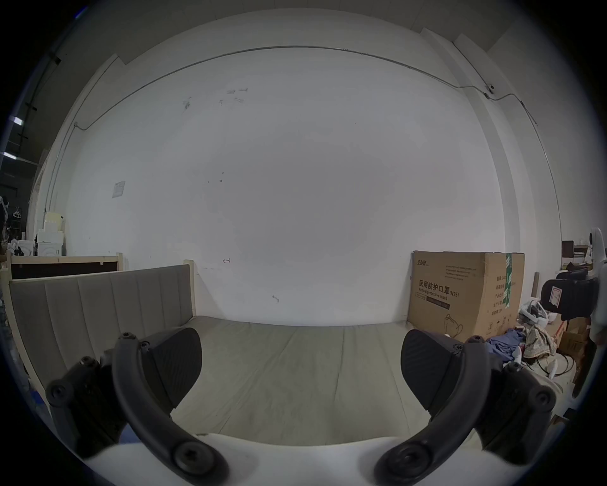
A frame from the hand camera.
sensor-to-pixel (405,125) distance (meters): 1.15
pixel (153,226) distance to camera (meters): 1.11
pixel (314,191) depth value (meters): 1.12
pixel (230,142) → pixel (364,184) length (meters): 1.03
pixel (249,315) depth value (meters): 1.09
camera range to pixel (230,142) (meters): 1.14
